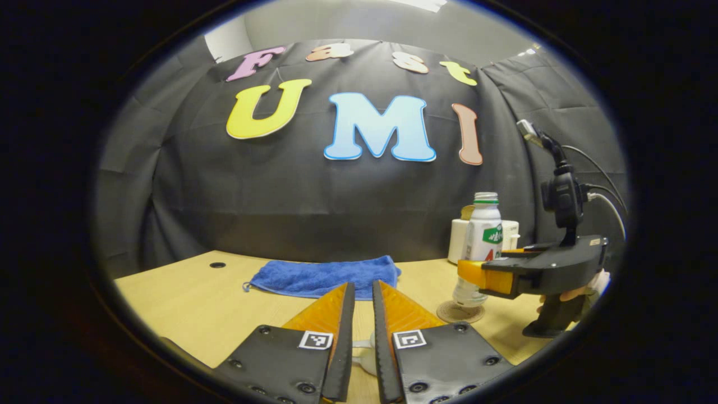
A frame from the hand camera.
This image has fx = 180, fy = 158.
Query: How much distance separates the camera from the surface at (339, 180)? I need it in meters. Roughly is fine. Just the number.
Result: 0.59
Query: How much distance separates the camera from the surface at (298, 159)? I need it in meters. Roughly is fine. Just the number.
Result: 0.57
Query: How much distance separates the camera from the surface at (243, 249)? I need it in meters. Roughly is fine. Just the number.
Result: 0.56
Query: How much distance separates the camera from the surface at (273, 167)? I need it in meters. Roughly is fine. Just the number.
Result: 0.56
